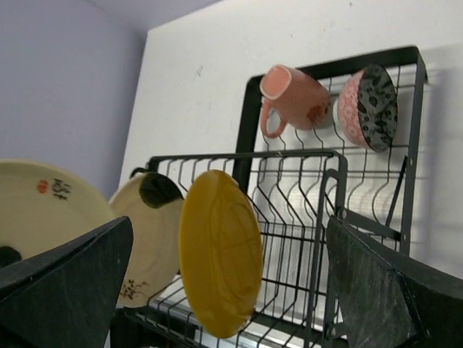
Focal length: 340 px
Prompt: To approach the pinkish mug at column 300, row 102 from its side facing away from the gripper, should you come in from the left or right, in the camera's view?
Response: Right

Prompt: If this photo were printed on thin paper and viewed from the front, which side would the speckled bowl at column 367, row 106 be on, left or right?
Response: Right

